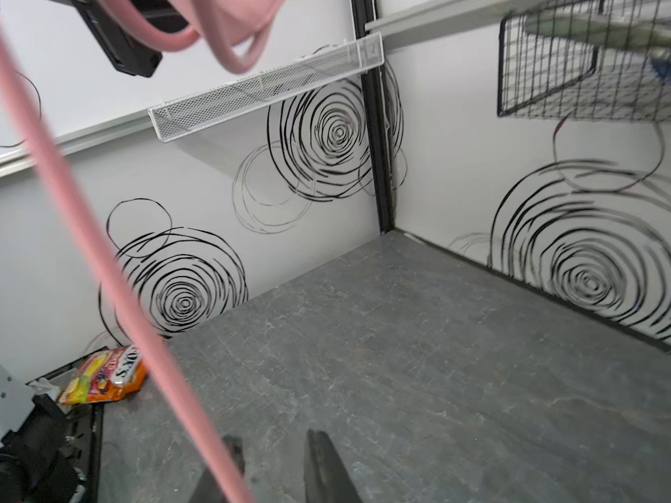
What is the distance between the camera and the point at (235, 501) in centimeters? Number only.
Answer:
6.9
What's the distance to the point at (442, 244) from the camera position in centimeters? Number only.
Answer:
83.2
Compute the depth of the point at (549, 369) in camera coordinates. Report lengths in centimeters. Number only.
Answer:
49.7
